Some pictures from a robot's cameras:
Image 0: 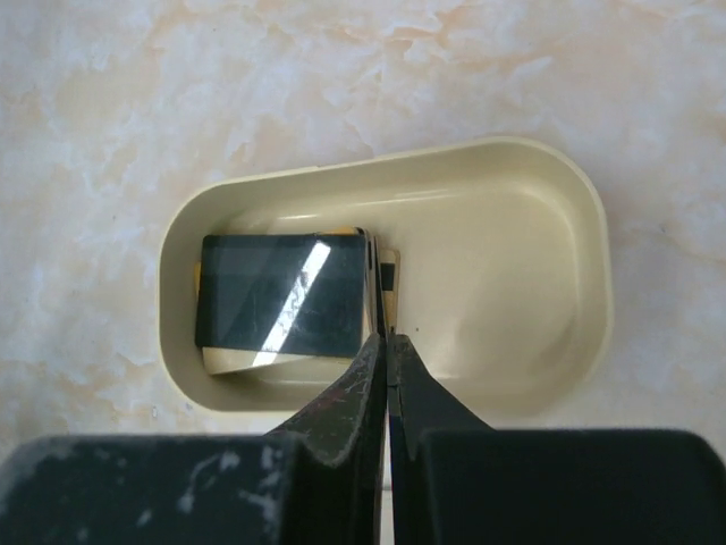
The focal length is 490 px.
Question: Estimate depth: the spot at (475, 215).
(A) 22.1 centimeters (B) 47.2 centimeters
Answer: (A) 22.1 centimeters

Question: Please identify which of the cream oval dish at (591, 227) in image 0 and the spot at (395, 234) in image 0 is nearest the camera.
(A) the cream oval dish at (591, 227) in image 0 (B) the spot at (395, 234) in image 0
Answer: (A) the cream oval dish at (591, 227) in image 0

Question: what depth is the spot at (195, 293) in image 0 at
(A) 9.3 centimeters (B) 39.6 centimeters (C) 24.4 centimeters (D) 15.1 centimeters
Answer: (C) 24.4 centimeters

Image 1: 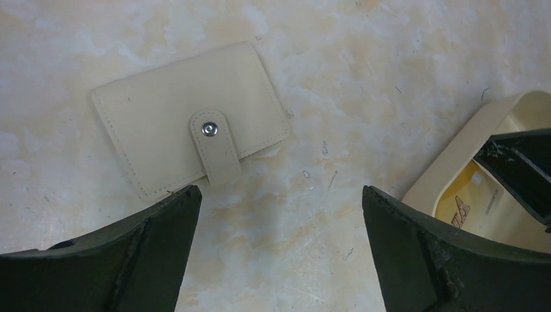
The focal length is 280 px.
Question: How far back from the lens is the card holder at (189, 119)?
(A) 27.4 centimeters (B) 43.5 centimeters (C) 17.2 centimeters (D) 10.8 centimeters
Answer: (C) 17.2 centimeters

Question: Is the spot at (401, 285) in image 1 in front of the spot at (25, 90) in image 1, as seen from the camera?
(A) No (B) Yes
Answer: (B) Yes

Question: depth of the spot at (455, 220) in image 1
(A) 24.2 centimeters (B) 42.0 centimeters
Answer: (A) 24.2 centimeters

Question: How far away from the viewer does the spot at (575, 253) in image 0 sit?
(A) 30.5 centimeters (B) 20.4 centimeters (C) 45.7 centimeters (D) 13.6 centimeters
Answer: (B) 20.4 centimeters

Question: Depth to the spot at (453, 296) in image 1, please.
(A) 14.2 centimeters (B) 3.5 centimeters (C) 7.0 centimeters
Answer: (C) 7.0 centimeters

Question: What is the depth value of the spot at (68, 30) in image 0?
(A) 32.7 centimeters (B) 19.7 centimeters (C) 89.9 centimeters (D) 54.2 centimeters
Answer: (A) 32.7 centimeters

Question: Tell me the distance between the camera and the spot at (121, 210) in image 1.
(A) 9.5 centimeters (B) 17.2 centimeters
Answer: (B) 17.2 centimeters

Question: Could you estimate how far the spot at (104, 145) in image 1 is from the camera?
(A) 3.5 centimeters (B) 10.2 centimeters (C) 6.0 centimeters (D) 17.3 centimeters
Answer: (D) 17.3 centimeters

